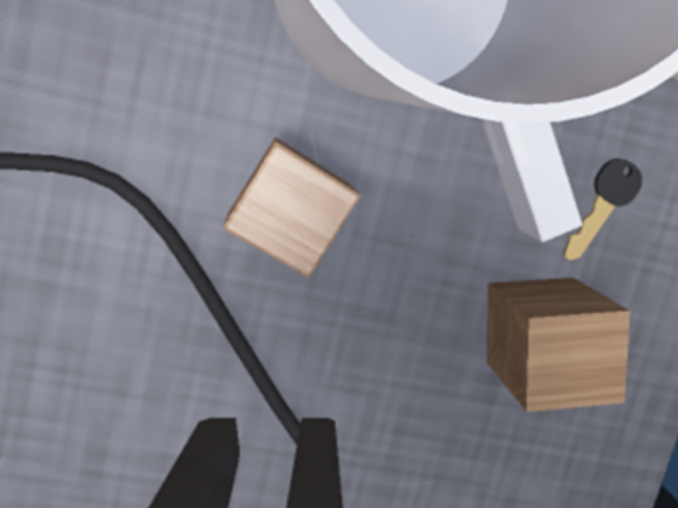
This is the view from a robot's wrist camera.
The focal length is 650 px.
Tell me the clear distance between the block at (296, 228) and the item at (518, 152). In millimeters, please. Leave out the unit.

56

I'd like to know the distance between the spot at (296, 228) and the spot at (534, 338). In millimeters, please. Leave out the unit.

90

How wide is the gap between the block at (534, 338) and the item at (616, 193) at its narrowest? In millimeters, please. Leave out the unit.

8

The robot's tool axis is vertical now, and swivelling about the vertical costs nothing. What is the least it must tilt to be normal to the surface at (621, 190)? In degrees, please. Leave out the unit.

0

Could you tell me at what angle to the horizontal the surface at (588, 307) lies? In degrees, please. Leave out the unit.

88

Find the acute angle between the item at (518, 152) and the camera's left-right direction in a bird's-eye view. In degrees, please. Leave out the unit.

68

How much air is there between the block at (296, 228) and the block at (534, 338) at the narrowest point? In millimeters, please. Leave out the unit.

70

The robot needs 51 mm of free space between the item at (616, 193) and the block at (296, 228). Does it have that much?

yes

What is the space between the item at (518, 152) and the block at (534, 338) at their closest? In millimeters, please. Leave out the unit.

22

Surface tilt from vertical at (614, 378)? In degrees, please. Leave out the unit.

90

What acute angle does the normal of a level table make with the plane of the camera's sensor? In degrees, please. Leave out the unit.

75

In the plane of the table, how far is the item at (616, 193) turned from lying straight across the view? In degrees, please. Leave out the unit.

57

